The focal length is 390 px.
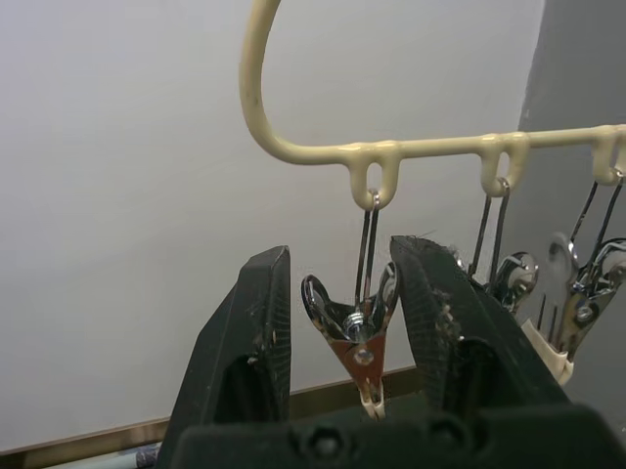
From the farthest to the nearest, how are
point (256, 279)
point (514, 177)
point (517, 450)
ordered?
point (514, 177), point (256, 279), point (517, 450)

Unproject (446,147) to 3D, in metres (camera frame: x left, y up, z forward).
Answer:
(-0.040, 0.026, 0.118)

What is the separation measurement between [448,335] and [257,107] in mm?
78

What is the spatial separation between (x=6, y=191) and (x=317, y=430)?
2.628 ft

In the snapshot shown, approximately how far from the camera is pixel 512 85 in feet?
2.642

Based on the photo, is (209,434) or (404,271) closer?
(209,434)

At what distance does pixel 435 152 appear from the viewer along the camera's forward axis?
4.57 inches

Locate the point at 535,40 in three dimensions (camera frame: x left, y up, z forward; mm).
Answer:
(-452, 391, 782)

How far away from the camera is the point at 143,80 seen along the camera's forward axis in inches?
25.51

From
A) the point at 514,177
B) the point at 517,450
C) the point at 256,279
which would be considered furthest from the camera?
the point at 514,177

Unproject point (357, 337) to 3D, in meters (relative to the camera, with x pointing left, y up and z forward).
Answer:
(-0.012, -0.031, 0.113)

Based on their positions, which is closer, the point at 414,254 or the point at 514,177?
the point at 414,254

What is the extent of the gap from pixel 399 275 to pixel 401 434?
0.171ft

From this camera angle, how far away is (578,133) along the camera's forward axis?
131 millimetres

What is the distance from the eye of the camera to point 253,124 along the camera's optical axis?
10.9 cm

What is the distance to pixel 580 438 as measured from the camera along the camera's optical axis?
0.162 ft

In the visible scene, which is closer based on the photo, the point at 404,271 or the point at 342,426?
the point at 342,426

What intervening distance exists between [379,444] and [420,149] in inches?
3.28

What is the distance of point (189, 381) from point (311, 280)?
6.0 cm

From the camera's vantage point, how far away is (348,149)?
107mm

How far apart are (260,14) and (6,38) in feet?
2.329

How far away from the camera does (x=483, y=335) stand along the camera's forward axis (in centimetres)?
6.5

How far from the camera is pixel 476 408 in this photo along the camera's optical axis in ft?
0.227
